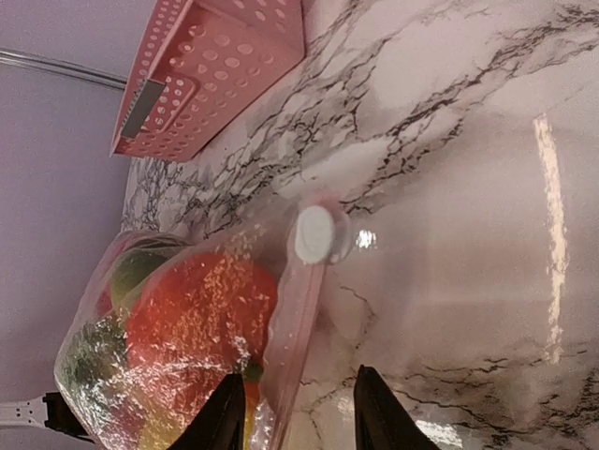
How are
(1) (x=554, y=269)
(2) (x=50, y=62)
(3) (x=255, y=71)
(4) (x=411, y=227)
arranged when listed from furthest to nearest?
(2) (x=50, y=62), (3) (x=255, y=71), (4) (x=411, y=227), (1) (x=554, y=269)

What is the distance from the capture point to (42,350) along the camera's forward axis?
0.573m

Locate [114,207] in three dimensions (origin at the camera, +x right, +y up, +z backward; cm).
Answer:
(-45.1, 3.8, -73.4)

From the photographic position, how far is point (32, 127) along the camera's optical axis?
609mm

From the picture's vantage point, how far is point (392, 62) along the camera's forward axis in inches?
5.22

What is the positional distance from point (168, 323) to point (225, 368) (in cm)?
3.1

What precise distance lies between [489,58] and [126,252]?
0.216 m

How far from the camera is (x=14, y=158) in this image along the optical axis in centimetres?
57.7

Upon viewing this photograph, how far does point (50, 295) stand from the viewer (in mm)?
607

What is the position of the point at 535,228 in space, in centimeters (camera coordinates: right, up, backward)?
(7.4, -0.2, -7.9)

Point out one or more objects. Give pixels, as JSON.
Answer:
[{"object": "white slider", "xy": [315, 233]}]

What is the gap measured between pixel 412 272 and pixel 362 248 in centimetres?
2.7

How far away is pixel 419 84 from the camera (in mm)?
120

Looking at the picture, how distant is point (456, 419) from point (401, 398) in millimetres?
24

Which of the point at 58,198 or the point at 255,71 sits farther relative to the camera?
the point at 58,198

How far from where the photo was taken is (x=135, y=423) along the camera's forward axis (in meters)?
0.122

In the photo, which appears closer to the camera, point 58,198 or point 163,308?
point 163,308

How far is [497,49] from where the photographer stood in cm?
9.2
